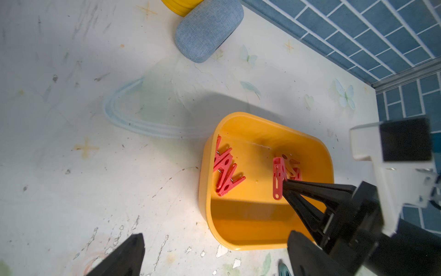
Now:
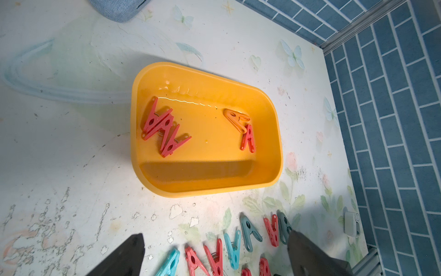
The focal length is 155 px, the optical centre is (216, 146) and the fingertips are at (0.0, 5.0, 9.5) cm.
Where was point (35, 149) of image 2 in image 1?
[118, 177]
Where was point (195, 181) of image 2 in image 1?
[243, 222]
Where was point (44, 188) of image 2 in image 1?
[120, 214]
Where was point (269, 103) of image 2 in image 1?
[326, 153]
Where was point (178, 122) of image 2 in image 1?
[235, 162]
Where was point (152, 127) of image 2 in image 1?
[214, 166]
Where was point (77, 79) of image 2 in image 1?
[157, 114]
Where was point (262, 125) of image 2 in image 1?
[313, 172]
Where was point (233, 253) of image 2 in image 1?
out of view
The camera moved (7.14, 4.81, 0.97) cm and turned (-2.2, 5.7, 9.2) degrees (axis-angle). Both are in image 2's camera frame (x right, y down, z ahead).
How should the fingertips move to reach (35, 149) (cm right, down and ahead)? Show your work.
In image 1: (118, 177)
Lens distortion: small
Corrected for the turn = (118, 177) rotated by (2.2, -5.7, -9.2) degrees = (102, 190)
Disparity in x = 102 - 35 = 67 px
Pixels from centre = 102 - 216 = -114 px
Depth = (focal length * move right - pixels from centre * move ahead) / disparity = (155 * 7.14 - (-114) * 0.97) / 67 = (1106.7 - (-110.58)) / 67 = 1217.28 / 67 = 18.2 cm
Right of the camera: about -21.4 cm
Down from the camera: about 0.3 cm
From the fingertips = (right, down, depth) - fingertips = (-21.4, 0.3, 18.2) - (0.0, 5.0, 9.5) = (-21.4, -4.7, 8.7) cm
Between the fingers? no
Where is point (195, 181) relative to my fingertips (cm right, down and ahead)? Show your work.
In image 1: (243, 222)
Lens distortion: small
Corrected for the turn = (243, 222) rotated by (2.2, -5.7, -9.2) degrees = (238, 210)
Disparity in x = 238 - 195 = 43 px
Pixels from centre = 238 - 216 = 22 px
Depth = (focal length * move right - pixels from centre * move ahead) / disparity = (155 * 7.14 - 22 * 0.97) / 43 = (1106.7 - 21.34) / 43 = 1085.36 / 43 = 25.2 cm
Right of the camera: about -3.4 cm
Down from the camera: about 5.4 cm
From the fingertips = (right, down, depth) - fingertips = (-3.4, 5.4, 25.2) - (0.0, 5.0, 9.5) = (-3.4, 0.4, 15.7) cm
Between the fingers? no
